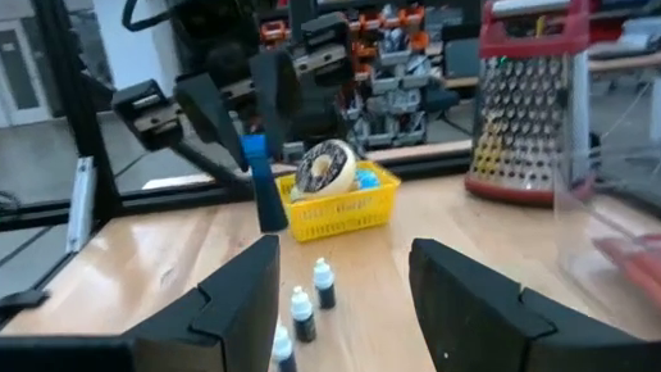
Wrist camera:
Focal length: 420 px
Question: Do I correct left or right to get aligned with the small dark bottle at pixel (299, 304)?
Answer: I'm going with left.

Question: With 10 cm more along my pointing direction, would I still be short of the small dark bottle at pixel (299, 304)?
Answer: yes

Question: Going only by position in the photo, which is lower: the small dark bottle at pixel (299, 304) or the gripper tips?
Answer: The small dark bottle at pixel (299, 304) is lower in the photo.

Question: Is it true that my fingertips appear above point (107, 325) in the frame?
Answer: Yes.

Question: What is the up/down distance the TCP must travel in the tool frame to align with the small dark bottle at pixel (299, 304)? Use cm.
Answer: Around 16.1 cm down, I think.

